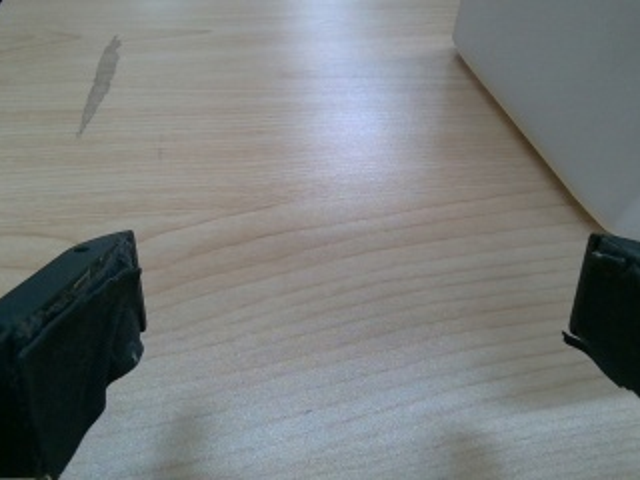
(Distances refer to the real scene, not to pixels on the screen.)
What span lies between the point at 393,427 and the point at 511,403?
3.4 centimetres

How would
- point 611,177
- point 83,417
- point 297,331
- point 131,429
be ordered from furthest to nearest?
1. point 611,177
2. point 297,331
3. point 131,429
4. point 83,417

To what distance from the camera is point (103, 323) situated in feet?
0.230

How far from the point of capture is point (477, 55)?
22.6 centimetres

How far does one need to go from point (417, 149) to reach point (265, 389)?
0.123 m

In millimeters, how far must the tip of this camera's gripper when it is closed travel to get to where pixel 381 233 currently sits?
47

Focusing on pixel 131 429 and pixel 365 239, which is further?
pixel 365 239

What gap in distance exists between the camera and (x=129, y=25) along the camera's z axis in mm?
253

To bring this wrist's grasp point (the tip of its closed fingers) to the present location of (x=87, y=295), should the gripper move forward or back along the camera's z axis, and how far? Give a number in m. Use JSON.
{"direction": "back", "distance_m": 0.046}

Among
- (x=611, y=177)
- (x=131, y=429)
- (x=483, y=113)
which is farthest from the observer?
(x=483, y=113)

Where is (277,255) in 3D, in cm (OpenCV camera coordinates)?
(-1.5, 0.5, 14.7)

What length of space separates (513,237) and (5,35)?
0.925ft

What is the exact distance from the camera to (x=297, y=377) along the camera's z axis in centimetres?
12.0

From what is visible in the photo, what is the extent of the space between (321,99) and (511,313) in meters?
0.133

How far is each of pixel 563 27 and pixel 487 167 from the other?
5.7cm

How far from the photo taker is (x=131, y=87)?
210 mm

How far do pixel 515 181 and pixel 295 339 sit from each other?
0.381 feet

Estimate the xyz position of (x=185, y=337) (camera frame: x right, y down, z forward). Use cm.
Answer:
(-3.9, 2.8, 12.5)

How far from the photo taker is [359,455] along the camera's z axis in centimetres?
10.8

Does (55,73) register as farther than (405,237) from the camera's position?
Yes

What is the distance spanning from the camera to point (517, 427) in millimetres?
115

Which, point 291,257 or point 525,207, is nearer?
point 291,257

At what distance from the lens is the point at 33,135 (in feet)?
0.595

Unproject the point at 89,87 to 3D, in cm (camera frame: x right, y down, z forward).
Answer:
(-11.2, -7.4, 20.8)

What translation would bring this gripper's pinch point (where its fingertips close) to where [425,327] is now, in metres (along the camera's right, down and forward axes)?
(0.024, 0.024, 0.021)

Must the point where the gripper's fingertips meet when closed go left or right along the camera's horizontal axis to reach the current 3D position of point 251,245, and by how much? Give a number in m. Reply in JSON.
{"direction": "left", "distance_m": 0.032}

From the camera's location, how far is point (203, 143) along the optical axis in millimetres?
185
